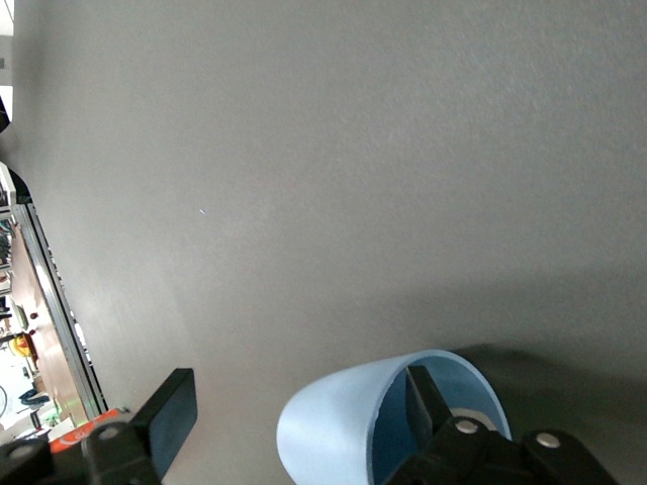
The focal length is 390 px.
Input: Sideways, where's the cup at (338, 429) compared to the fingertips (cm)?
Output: Best guess: 1.5 centimetres right.
